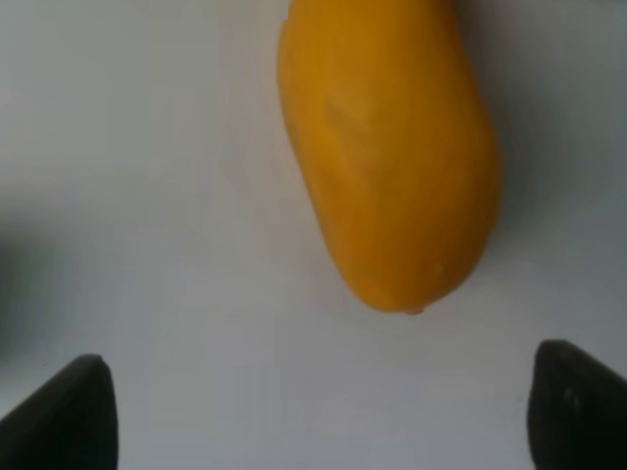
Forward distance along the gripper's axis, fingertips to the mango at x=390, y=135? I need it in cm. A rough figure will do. 6 cm
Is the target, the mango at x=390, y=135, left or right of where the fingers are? Right
